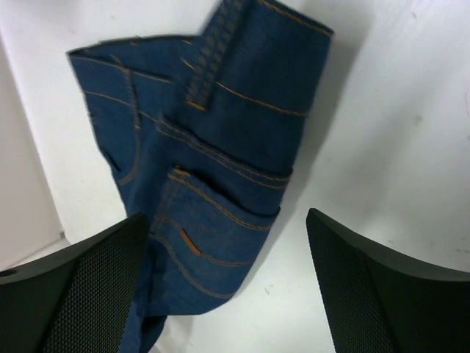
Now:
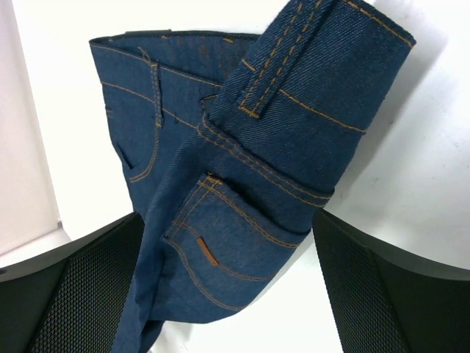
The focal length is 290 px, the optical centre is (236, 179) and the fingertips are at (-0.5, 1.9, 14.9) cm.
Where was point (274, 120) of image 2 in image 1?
[219, 111]
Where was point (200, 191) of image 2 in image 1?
[173, 184]
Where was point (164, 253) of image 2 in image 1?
[154, 249]
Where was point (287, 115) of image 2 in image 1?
[229, 105]
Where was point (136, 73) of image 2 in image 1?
[112, 79]
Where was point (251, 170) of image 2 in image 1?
[210, 159]
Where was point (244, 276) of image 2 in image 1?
[225, 262]
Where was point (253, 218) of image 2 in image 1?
[222, 204]
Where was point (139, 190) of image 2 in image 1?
[128, 191]
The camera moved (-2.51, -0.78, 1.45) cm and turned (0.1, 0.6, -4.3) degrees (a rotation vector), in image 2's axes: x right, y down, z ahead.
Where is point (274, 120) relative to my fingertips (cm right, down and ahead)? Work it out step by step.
Same point in image 1: (219, 111)
Lens distortion: small
Without the rotation = (219, 111) rotated by (-0.1, -0.6, 4.3) degrees = (221, 110)
Disparity in x = 221 - 274 = -53 px
Pixels from centre = 221 - 236 = -15 px
Depth = (focal length × move right - pixels from centre × move ahead) / disparity = (290 × (-2.51) - (-15) × 1.45) / (-53) = (-727.9 - (-21.75)) / (-53) = -706.15 / (-53) = 13.3 cm
Right of the camera = (x - centre x) × depth / focal length = (274 - 236) × 13.3 / 290 = 1.7 cm
Down from the camera = (y - centre y) × depth / focal length = (120 - 179) × 13.3 / 290 = -2.7 cm
From the fingertips = (right, down, depth) - fingertips = (1.7, -2.7, 13.3) - (-0.5, 1.9, 14.9) = (2.2, -4.6, -1.6) cm
Between the fingers? no
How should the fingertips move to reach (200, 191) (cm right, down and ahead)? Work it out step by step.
Same point in image 1: (173, 184)
Lens distortion: small
Without the rotation = (173, 184) rotated by (-0.1, -0.6, 4.3) degrees = (170, 180)
Disparity in x = 170 - 200 = -30 px
Pixels from centre = 170 - 236 = -66 px
Depth = (focal length × move right - pixels from centre × move ahead) / disparity = (290 × (-2.51) - (-66) × 1.45) / (-30) = (-727.9 - (-95.7)) / (-30) = -632.2 / (-30) = 21.1 cm
Right of the camera = (x - centre x) × depth / focal length = (200 - 236) × 21.1 / 290 = -2.6 cm
Down from the camera = (y - centre y) × depth / focal length = (191 - 179) × 21.1 / 290 = 0.9 cm
From the fingertips = (right, down, depth) - fingertips = (-2.6, 0.9, 21.1) - (-0.5, 1.9, 14.9) = (-2.1, -1.0, 6.2) cm
Between the fingers? no
